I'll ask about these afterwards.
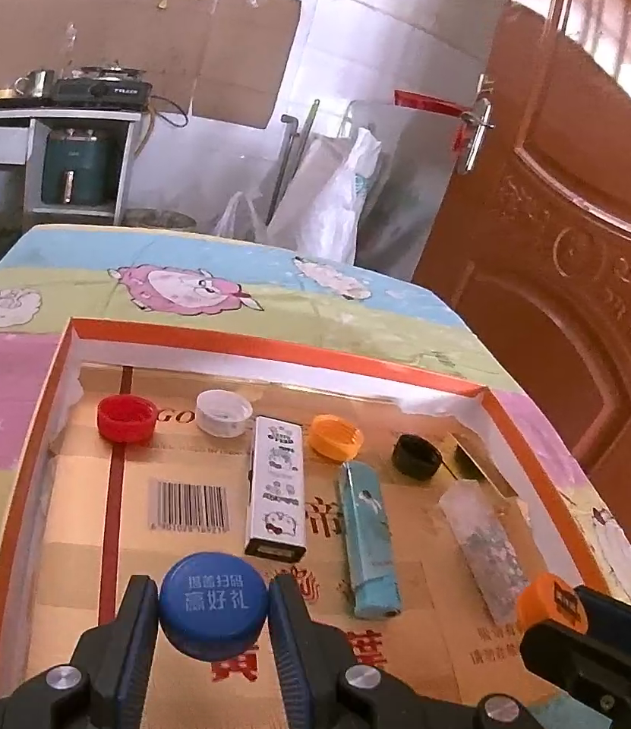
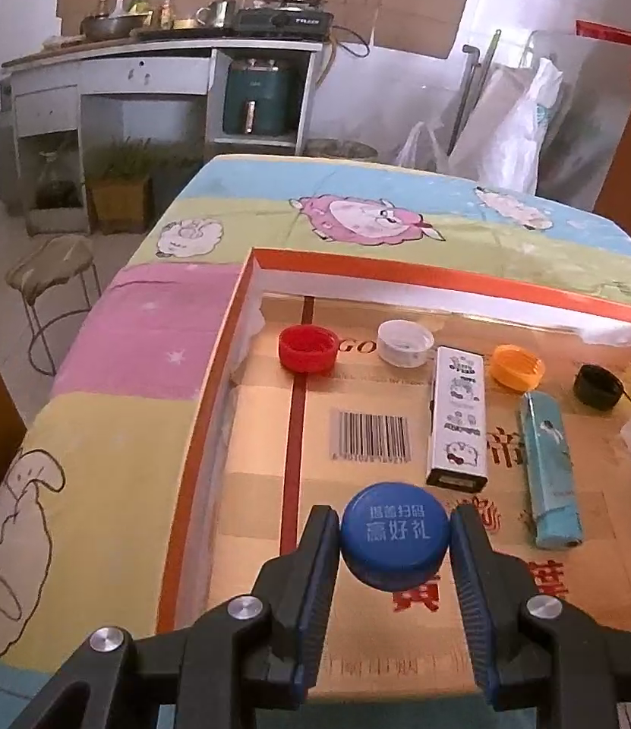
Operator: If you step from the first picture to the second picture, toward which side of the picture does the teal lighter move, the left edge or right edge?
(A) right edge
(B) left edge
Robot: A
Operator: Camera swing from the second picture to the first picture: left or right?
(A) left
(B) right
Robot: B
